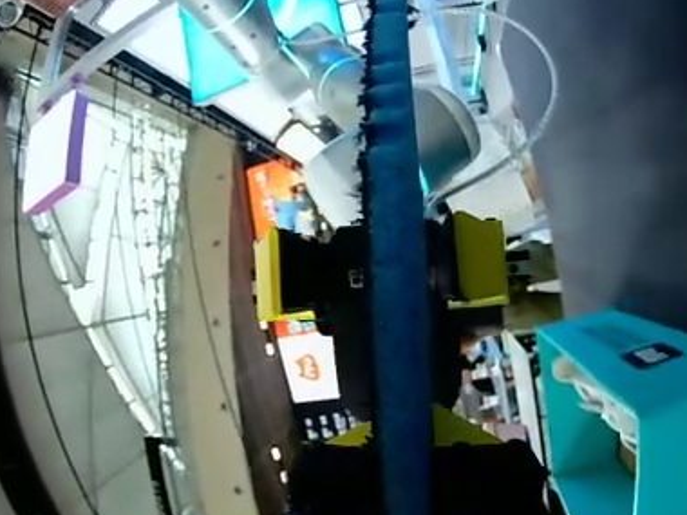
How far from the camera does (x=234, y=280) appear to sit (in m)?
6.45

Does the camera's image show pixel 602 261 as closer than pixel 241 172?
Yes

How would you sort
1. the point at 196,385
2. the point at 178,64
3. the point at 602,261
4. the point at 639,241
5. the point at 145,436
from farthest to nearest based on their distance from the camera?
the point at 196,385, the point at 145,436, the point at 178,64, the point at 602,261, the point at 639,241

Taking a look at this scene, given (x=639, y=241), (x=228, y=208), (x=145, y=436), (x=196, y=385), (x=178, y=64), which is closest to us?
(x=639, y=241)

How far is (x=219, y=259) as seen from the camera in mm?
6162

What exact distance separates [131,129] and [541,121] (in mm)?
5429

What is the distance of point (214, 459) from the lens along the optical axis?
515.4 cm

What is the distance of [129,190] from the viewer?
4810mm

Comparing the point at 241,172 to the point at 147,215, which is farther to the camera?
the point at 241,172

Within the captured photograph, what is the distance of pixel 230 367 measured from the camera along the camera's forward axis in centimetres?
582.0

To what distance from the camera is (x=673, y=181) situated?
0.27m

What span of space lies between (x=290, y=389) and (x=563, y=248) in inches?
274.51

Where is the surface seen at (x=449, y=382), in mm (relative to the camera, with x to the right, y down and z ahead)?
(53, 65, 185)

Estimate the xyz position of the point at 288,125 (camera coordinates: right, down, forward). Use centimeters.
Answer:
(-84.8, -188.3, 528.2)

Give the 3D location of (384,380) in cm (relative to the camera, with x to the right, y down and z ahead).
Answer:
(0.7, 2.3, 6.7)

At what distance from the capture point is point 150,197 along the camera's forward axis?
5.19 m

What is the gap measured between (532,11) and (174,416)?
6031 mm

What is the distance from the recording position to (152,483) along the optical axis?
4.39m

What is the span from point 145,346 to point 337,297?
18.895 feet

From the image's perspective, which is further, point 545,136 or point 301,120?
point 301,120

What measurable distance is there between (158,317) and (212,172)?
258.3 centimetres

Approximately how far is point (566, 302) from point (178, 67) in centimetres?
396.9

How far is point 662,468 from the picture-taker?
179 millimetres
